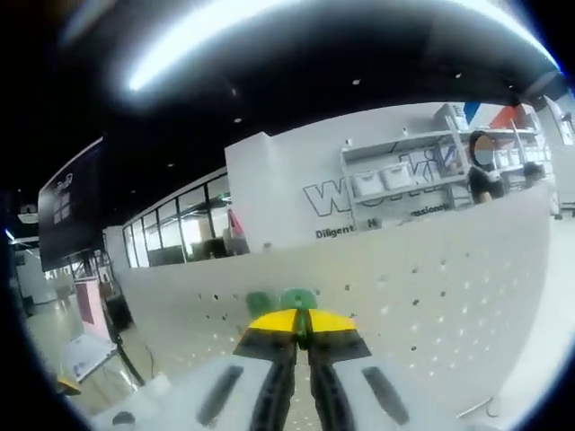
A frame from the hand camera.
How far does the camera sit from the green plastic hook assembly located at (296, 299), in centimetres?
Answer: 11.8cm
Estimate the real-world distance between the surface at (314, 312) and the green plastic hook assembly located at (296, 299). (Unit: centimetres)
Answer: 1.8cm
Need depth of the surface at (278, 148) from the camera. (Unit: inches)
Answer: 109.0in
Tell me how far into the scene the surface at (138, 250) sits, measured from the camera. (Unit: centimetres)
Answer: 434.3cm
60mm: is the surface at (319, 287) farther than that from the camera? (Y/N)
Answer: Y
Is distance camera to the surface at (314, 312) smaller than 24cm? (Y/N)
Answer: Y
